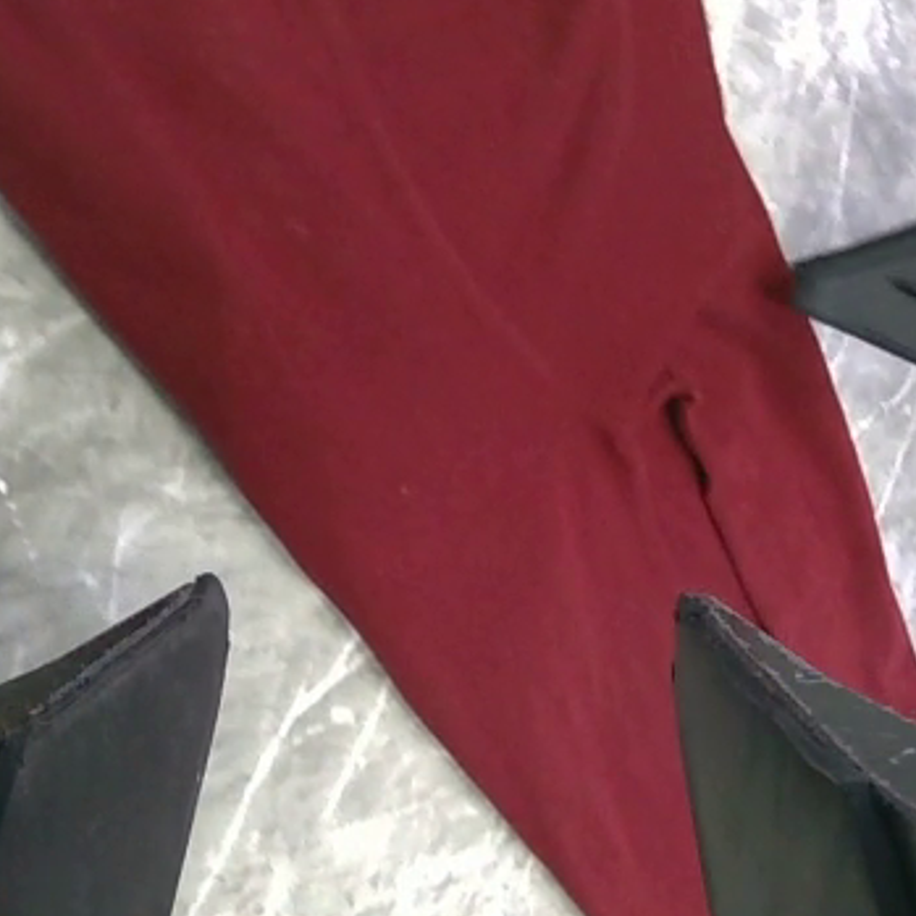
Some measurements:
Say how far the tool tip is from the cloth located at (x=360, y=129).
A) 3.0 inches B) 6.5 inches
B) 6.5 inches
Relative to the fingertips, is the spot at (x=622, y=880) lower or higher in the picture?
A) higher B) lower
B) lower
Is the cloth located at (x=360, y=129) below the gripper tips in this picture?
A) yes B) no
B) no
